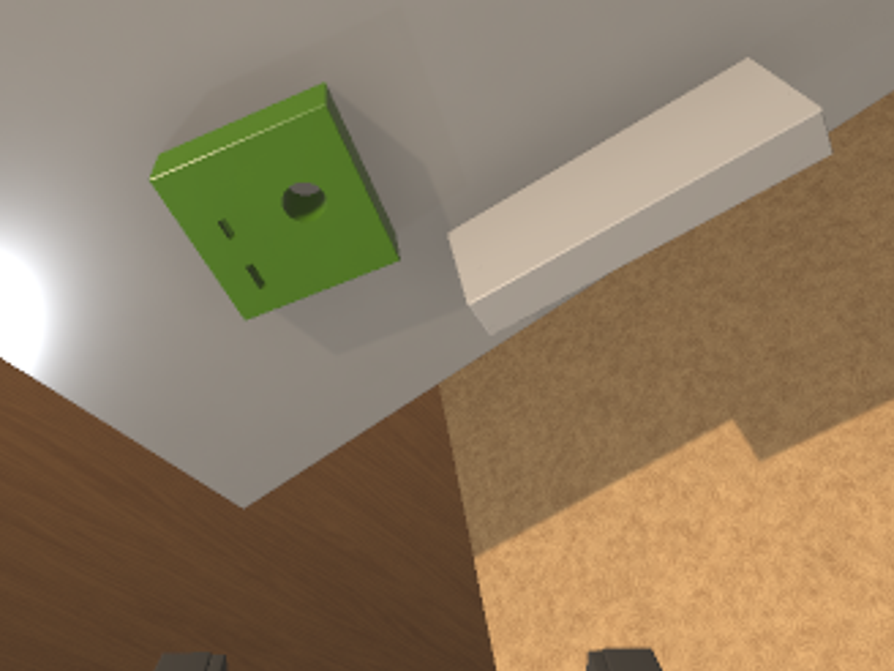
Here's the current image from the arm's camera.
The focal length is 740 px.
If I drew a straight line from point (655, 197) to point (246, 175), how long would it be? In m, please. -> about 0.185m
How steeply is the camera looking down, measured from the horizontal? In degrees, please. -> about 51°
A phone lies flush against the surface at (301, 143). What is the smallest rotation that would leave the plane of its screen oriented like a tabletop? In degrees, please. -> about 0°
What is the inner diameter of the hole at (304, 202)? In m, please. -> about 0.021m
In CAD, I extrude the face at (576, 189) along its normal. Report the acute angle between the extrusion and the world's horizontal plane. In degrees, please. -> about 0°
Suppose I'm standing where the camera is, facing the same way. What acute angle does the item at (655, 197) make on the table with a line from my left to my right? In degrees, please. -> about 30°
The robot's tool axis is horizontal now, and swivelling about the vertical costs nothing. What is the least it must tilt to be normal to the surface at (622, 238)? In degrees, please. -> about 89°
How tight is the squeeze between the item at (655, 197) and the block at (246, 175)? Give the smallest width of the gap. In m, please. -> about 0.028m
